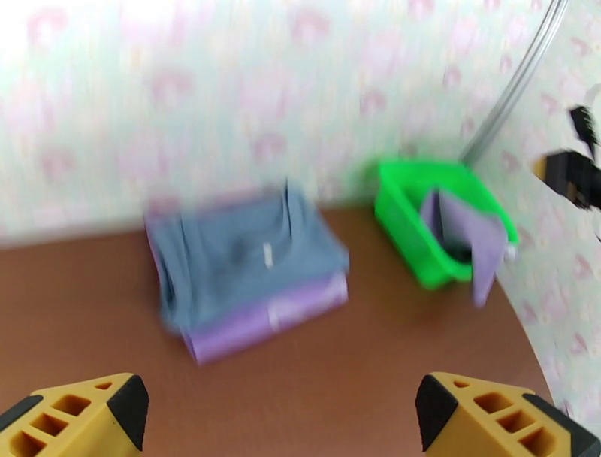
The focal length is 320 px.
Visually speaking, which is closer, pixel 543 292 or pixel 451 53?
pixel 451 53

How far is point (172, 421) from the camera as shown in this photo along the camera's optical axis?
11.21 inches

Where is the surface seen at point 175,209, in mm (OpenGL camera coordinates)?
(-180, 46, -491)

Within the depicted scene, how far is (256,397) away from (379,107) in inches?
18.52

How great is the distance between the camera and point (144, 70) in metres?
0.294

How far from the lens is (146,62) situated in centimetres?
28.7

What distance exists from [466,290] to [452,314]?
0.088m

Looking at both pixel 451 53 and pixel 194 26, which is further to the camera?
pixel 451 53

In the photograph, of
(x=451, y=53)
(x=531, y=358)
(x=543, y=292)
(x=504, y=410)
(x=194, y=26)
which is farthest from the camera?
(x=543, y=292)

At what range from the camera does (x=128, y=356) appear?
314 mm

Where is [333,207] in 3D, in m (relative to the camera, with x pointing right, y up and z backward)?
(0.086, 0.055, -0.584)

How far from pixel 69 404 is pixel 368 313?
441 millimetres

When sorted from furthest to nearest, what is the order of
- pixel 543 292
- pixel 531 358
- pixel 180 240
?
pixel 543 292 > pixel 531 358 > pixel 180 240

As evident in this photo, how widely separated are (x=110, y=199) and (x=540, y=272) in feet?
2.969

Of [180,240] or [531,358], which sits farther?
[531,358]

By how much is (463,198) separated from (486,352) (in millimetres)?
401

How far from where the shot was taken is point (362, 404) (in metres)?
0.361

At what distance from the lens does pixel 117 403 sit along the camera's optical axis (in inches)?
2.67

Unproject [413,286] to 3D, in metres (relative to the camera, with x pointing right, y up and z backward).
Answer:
(0.223, -0.084, -0.520)

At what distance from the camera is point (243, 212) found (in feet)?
1.480

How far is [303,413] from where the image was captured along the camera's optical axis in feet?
1.100

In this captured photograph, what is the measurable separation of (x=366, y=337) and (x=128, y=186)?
0.409 m

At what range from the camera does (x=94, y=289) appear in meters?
0.347
